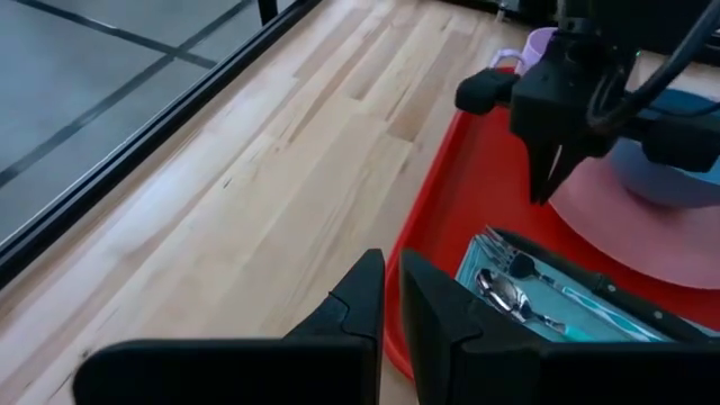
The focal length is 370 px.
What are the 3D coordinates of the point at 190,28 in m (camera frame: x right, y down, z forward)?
(-1.057, -1.090, 2.217)

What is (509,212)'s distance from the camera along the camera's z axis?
0.404 metres

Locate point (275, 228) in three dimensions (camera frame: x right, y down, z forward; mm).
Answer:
(-92, 24, 381)

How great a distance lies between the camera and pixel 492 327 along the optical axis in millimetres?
62

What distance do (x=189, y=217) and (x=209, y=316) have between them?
11.6 centimetres

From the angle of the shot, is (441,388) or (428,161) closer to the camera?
(441,388)

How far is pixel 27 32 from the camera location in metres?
2.127

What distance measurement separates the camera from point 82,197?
38.0 centimetres

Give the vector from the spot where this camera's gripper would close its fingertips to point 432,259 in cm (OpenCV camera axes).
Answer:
(6.0, 3.4, 25.6)

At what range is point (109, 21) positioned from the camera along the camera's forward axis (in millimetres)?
2226

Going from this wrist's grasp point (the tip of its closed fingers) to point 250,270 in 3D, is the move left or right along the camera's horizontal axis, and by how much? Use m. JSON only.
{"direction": "left", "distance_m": 0.119}

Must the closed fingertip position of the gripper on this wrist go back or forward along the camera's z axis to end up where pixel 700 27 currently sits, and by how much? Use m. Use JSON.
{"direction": "forward", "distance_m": 0.064}

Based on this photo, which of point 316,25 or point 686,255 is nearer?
point 686,255

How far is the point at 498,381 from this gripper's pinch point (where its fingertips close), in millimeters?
60

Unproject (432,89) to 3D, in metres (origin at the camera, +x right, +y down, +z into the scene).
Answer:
(0.102, -0.171, 0.532)

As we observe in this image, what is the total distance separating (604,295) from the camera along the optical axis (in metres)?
0.337

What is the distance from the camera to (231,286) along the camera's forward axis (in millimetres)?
342

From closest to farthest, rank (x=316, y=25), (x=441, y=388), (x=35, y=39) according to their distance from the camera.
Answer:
(x=441, y=388), (x=316, y=25), (x=35, y=39)

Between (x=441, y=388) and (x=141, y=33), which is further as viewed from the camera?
(x=141, y=33)

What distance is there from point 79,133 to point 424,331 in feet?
6.896

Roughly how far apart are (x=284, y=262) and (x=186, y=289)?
92 millimetres

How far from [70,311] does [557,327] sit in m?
0.435

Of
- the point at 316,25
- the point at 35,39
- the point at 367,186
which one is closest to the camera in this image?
the point at 367,186

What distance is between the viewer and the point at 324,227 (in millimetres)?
384

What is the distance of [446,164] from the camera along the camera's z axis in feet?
1.408

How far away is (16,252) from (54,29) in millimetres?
2605

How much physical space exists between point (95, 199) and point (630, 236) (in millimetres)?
576
